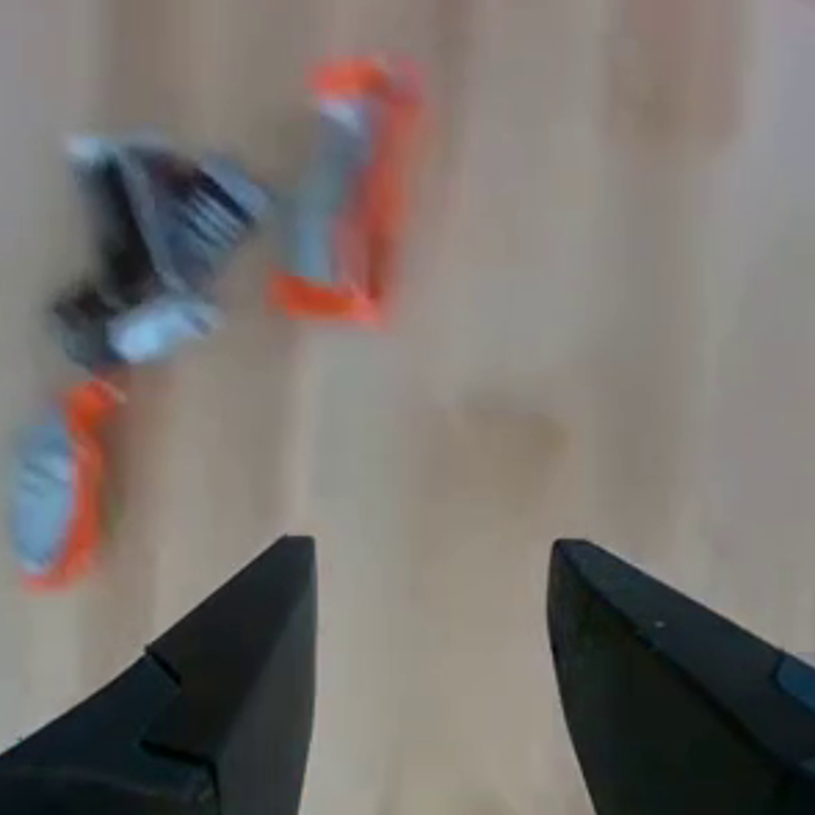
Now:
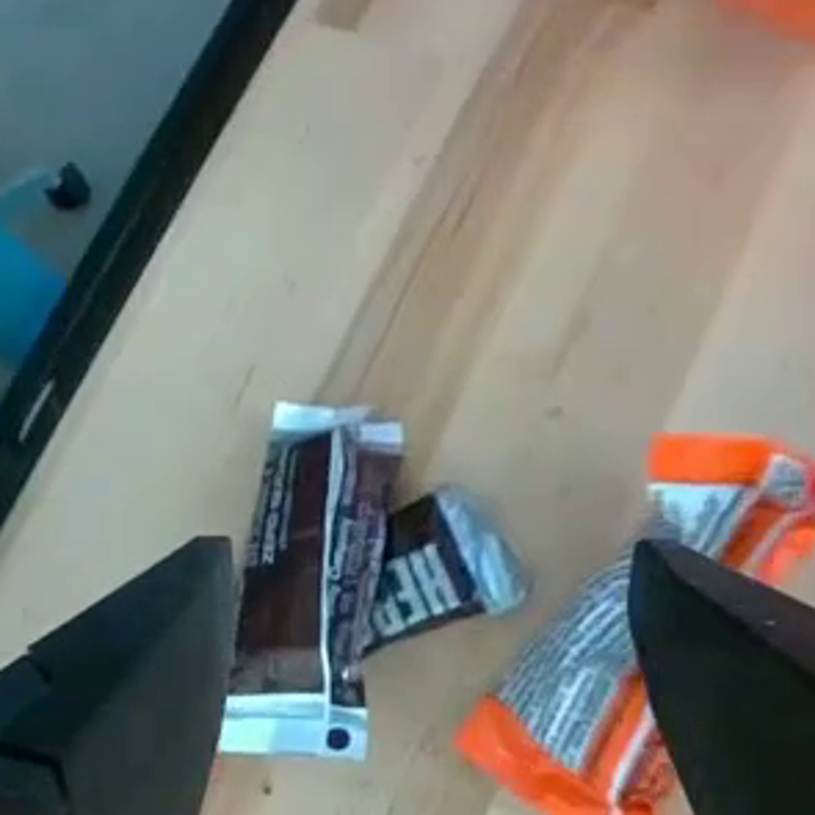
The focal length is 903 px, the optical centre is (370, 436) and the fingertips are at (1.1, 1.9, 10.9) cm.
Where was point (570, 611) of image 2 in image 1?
[299, 201]
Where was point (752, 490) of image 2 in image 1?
[377, 91]
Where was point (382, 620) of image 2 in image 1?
[202, 254]
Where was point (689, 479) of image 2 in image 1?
[339, 95]
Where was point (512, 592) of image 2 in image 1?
[266, 203]
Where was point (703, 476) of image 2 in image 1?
[346, 91]
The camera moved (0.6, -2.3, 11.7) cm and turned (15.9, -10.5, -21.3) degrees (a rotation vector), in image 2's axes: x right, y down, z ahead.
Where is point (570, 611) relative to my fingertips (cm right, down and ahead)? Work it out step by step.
Same point in image 1: (299, 201)
Lens distortion: small
Corrected for the turn = (299, 201) rotated by (-15.9, 10.5, 21.3) degrees = (504, 472)
Shift in y = 472 − 611 = -139 px
Pixels from centre = 472 − 436 = 36 px
Depth = (focal length × move down − pixels from centre × move ahead) / shift = (903 × (-2.3) − 36 × 11.7) / (-139) = (-2076.9 − 421.2) / (-139) = -2498.1 / (-139) = 18.0 cm
Right of the camera = (x − centre x) × depth / focal length = (570 − 370) × 18.0 / 903 = 4.0 cm
Down from the camera = (y − centre y) × depth / focal length = (611 − 436) × 18.0 / 903 = 3.5 cm
From the fingertips = (right, down, depth) − fingertips = (4.0, 3.5, 18.0) − (1.1, 1.9, 10.9) = (2.9, 1.6, 7.1) cm
Is that point where the fingertips would close? no
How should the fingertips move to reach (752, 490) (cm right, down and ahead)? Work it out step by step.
Same point in image 1: (377, 91)
Lens distortion: small
Corrected for the turn = (377, 91) rotated by (-15.9, 10.5, 21.3) degrees = (613, 401)
Shift in x = 613 − 752 = -139 px
Pixels from centre = 613 − 370 = 243 px
Depth = (focal length × move right − pixels from centre × move ahead) / shift = (903 × 0.6 − 243 × 11.7) / (-139) = (541.8 − 2843.1) / (-139) = -2301.3 / (-139) = 16.6 cm
Right of the camera = (x − centre x) × depth / focal length = (752 − 370) × 16.6 / 903 = 7.0 cm
Down from the camera = (y − centre y) × depth / focal length = (490 − 436) × 16.6 / 903 = 1.0 cm
From the fingertips = (right, down, depth) − fingertips = (7.0, 1.0, 16.6) − (1.1, 1.9, 10.9) = (5.9, -0.9, 5.7) cm
Is that point where the fingertips would close? no
